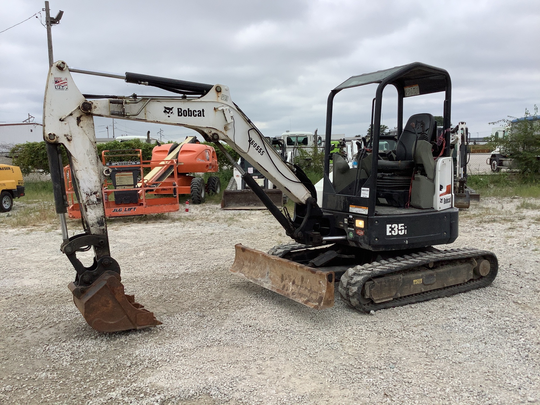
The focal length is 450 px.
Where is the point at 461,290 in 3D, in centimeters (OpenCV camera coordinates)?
(231, 106, 541)

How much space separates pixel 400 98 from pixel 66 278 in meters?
5.33

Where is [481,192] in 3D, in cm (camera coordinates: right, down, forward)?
(701, -33, 1480)

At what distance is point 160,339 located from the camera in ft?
13.8

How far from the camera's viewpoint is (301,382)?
341cm

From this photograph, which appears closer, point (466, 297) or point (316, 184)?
point (466, 297)

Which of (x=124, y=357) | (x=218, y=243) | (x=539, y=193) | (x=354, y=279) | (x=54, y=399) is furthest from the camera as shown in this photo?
(x=539, y=193)

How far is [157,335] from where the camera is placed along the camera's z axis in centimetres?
429

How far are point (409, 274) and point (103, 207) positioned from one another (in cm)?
334

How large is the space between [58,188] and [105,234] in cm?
60

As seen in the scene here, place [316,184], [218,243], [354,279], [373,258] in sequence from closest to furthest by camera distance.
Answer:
[354,279] < [373,258] < [218,243] < [316,184]

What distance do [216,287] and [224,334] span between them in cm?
154

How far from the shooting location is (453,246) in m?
7.70

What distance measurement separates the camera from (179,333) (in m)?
4.33

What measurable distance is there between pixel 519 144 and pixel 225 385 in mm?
17380

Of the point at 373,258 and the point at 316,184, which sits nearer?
the point at 373,258

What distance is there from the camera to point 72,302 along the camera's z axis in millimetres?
5352

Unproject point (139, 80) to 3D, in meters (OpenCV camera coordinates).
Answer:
(-1.29, -1.21, 4.42)

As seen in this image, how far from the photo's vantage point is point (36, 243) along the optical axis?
877cm

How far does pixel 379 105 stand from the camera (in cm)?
484

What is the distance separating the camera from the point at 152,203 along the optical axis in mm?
12164

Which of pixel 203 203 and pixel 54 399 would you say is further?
pixel 203 203

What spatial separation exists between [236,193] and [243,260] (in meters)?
7.49
